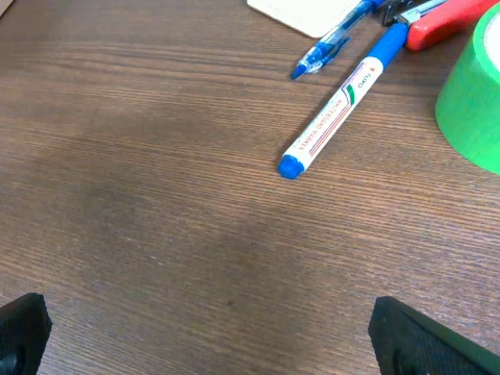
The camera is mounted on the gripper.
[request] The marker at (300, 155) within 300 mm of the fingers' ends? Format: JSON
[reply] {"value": true}
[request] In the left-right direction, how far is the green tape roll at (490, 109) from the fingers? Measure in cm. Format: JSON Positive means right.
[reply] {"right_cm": 13.7}
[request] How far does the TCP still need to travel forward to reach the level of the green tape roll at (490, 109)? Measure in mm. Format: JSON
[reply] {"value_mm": 95}
